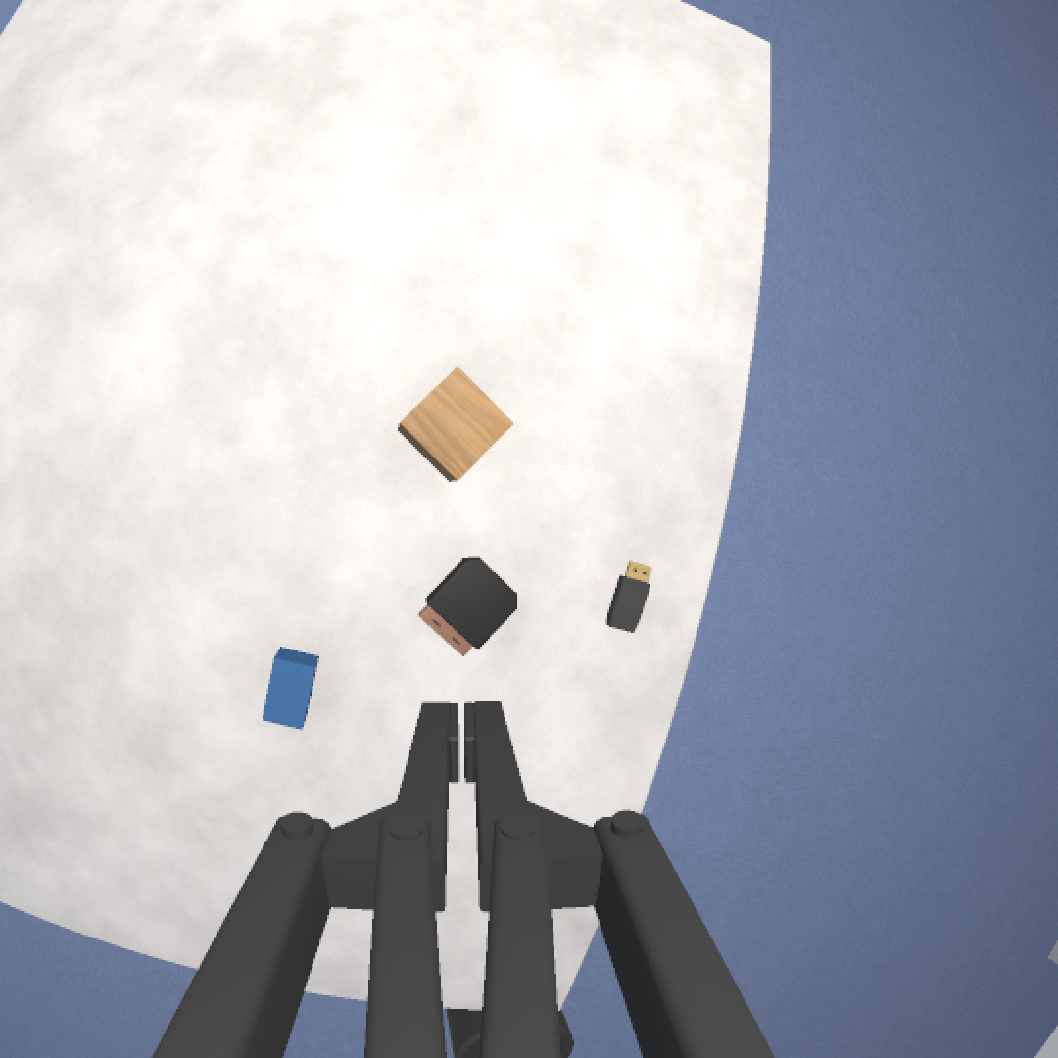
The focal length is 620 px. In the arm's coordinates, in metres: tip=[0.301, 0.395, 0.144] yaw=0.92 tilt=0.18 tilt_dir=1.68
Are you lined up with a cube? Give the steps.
Cube: at (455, 426)
Going straight down, the gripper lands at: (409, 577)
Gap right in the picture ~ 0.020 m
Gap up in the picture ~ 0.076 m
Picture right, in the arm's axes = (cos(yaw), sin(yaw)) = (cos(0.92), sin(0.92)) = (0.606, 0.796)
Picture up, in the arm's axes = (-sin(yaw), cos(yaw)) = (-0.796, 0.606)
Move = gap right * picture right + gap up * picture up = 0.020 * (0.606, 0.796) + 0.076 * (-0.796, 0.606) = (-0.048, 0.062) m
Goal = tip + move = (0.301, 0.395) + (-0.048, 0.062) = (0.253, 0.457) m
Length of the move = sqrt((-0.048)**2 + 0.062**2) = 0.078 m
Lined up (within 0.02 m)? 0.078 >= 0.02, so no
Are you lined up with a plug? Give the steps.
Plug: at (469, 606)
Going straight down, the gripper lands at: (409, 577)
Gap right in the picture ~ 0.030 m
Gap up in the picture ~ -0.015 m
Picture right, in the arm's axes = (cos(yaw), sin(yaw)) = (cos(0.92), sin(0.92)) = (0.606, 0.796)
Picture up, in the arm's axes = (-sin(yaw), cos(yaw)) = (-0.796, 0.606)
Move = gap right * picture right + gap up * picture up = 0.030 * (0.606, 0.796) + (-0.015) * (-0.796, 0.606) = (0.030, 0.015) m
Goal = tip + move = (0.301, 0.395) + (0.030, 0.015) = (0.331, 0.410) m
Length of the move = sqrt(0.030**2 + 0.015**2) = 0.034 m
Lined up (within 0.02 m)? 0.034 >= 0.02, so no
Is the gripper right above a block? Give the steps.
Block: at (290, 688)
Going straight down, the gripper lands at: (409, 577)
Gap right in the picture ~ -0.063 m
Gap up in the picture ~ -0.053 m
Picture right, in the arm's axes = (cos(yaw), sin(yaw)) = (cos(0.92), sin(0.92)) = (0.606, 0.796)
Picture up, in the arm's axes = (-sin(yaw), cos(yaw)) = (-0.796, 0.606)
Move = gap right * picture right + gap up * picture up = -0.063 * (0.606, 0.796) + (-0.053) * (-0.796, 0.606) = (0.004, -0.082) m
Goal = tip + move = (0.301, 0.395) + (0.004, -0.082) = (0.305, 0.313) m
Length of the move = sqrt(0.004**2 + (-0.082)**2) = 0.082 m
Lined up (within 0.02 m)? 0.082 >= 0.02, so no
